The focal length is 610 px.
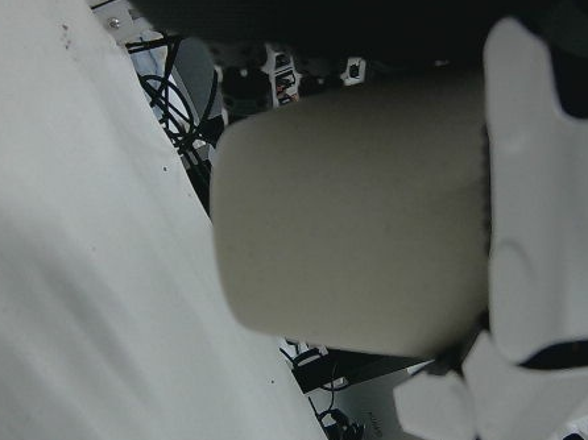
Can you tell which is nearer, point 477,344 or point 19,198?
point 477,344

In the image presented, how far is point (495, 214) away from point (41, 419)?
193mm

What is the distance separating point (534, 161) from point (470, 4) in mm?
25

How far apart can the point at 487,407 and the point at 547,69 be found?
53mm

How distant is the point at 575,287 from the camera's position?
0.075m

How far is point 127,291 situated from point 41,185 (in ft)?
0.263

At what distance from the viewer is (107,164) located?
0.388 m

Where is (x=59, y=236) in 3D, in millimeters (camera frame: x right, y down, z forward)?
(-108, 8, 286)

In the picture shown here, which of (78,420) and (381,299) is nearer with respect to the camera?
(381,299)

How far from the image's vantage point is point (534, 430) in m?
0.093

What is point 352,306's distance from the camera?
0.351ft

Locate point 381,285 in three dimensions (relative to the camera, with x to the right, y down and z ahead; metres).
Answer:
(0.015, 0.011, 0.104)

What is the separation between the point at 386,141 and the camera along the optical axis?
102mm

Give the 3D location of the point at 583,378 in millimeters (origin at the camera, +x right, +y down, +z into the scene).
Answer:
(39, 22, 82)

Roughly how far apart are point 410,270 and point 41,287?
19.6cm

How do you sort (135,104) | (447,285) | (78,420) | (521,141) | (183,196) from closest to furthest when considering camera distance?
1. (521,141)
2. (447,285)
3. (78,420)
4. (135,104)
5. (183,196)

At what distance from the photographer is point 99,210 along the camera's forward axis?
34.5 cm

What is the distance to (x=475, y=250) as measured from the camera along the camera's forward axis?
99 mm

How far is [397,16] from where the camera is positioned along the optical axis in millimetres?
86

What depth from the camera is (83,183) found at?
13.31 inches

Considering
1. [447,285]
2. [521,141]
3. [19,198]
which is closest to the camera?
[521,141]

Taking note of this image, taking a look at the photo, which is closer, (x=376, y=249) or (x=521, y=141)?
(x=521, y=141)
